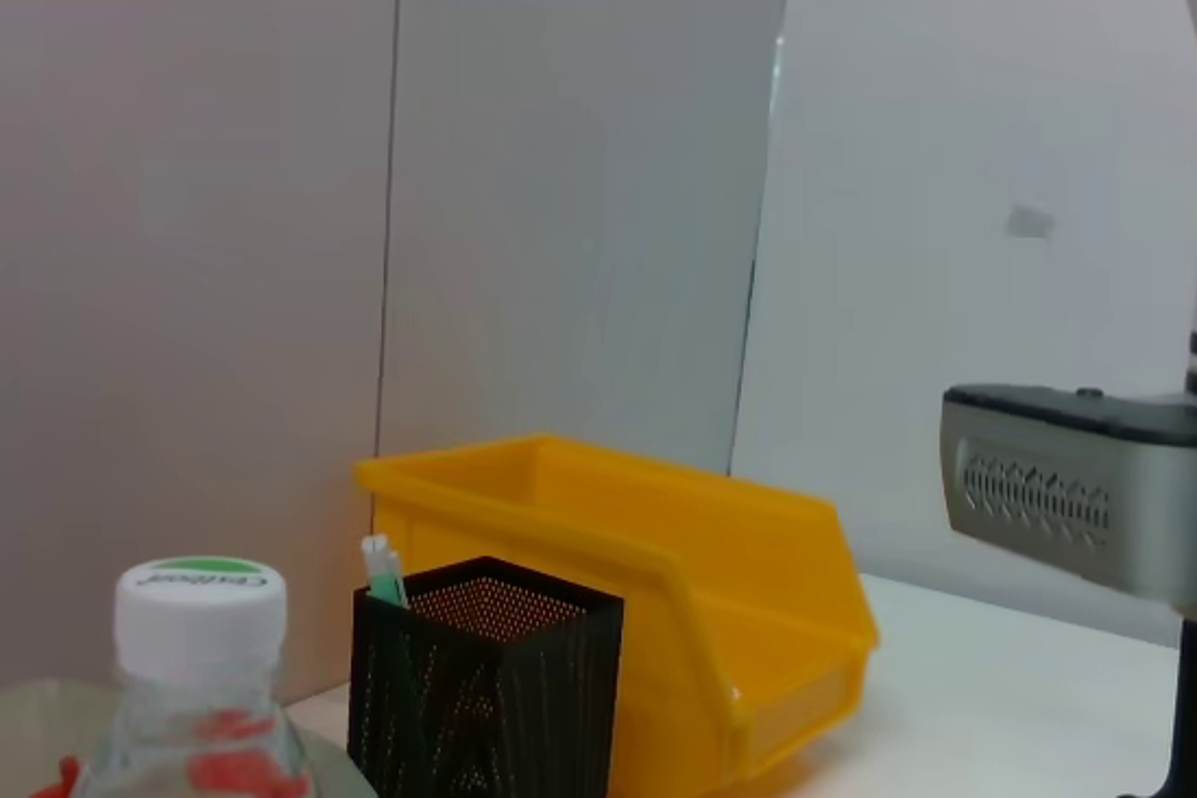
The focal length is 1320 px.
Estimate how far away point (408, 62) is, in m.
0.626
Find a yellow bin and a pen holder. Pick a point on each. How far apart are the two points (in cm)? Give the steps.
Yellow bin: at (748, 622), depth ≈ 66.8 cm
Pen holder: at (482, 694), depth ≈ 45.0 cm
Difference in the image plane ≈ 10.1 cm
Depth difference = 66.8 − 45.0 = 21.8 cm
Distance = √(difference in the image plane² + depth difference²) = √(10.1² + 21.8²) = 24.0 cm
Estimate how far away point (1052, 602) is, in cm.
95.9
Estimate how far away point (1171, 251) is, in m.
0.889
